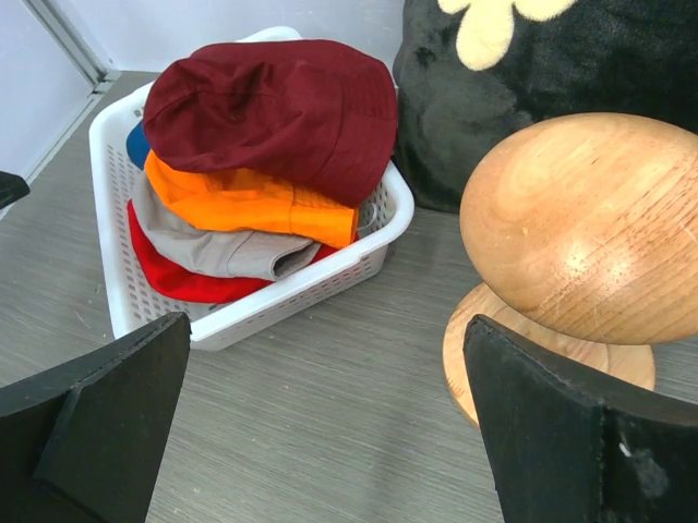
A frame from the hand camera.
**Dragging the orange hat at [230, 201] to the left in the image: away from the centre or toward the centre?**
Away from the centre

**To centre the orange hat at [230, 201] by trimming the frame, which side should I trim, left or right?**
Right

